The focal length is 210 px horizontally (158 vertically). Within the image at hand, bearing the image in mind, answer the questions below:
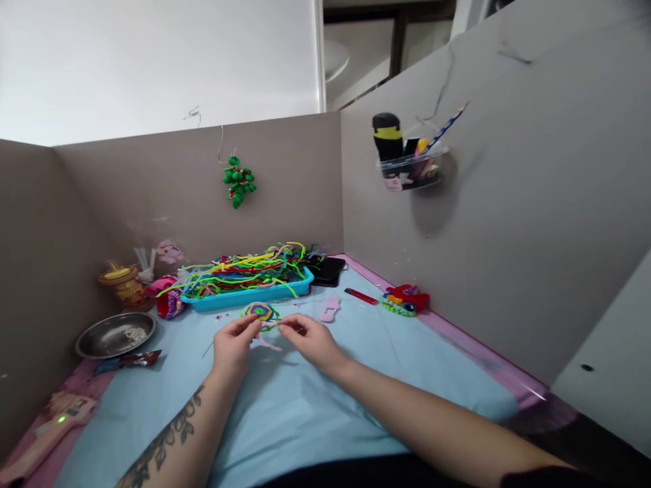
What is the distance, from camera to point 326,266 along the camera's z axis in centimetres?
75.7

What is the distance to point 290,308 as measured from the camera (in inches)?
21.37

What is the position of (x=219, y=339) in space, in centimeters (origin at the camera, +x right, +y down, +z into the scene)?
(-17.7, 21.8, 32.8)

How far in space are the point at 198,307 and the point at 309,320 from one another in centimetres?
34.0

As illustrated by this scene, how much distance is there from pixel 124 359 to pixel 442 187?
73.7cm

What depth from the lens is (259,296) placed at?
541mm

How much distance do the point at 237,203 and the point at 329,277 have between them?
41.2 centimetres

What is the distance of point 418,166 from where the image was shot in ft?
1.292

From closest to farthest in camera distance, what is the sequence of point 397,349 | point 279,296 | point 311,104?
point 397,349 → point 279,296 → point 311,104

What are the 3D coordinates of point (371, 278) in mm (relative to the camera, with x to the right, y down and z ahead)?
(129, 138, 707)

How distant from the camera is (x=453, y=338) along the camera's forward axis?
488 mm

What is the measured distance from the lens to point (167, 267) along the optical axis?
611mm

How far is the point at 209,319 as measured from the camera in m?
0.485

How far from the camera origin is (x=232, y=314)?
1.670 ft

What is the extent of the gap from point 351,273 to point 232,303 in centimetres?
39.2

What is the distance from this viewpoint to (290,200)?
31.61 inches

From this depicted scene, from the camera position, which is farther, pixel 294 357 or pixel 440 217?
pixel 440 217

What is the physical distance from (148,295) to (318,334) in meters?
0.508

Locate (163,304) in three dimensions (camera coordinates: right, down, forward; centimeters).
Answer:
(-44.7, 22.9, 50.3)

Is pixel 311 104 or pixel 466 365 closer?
pixel 466 365

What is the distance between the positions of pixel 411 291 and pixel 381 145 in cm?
41.7

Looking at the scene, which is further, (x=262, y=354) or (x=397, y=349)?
(x=397, y=349)

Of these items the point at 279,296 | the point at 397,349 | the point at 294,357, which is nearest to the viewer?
the point at 294,357
